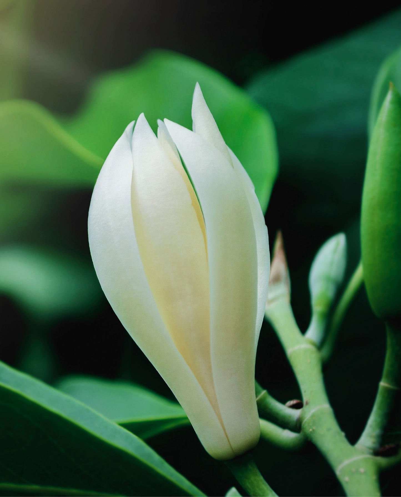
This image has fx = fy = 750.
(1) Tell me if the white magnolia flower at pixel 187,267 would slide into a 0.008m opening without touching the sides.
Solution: No.
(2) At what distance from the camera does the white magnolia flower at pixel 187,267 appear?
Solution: ~8.9cm.
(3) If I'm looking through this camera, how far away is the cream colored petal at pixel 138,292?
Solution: ~8.8cm.
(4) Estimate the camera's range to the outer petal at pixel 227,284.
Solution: ~8.8cm.
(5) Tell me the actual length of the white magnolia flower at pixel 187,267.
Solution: ~4.2cm.
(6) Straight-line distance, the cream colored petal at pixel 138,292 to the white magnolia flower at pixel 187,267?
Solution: ~0.6cm.
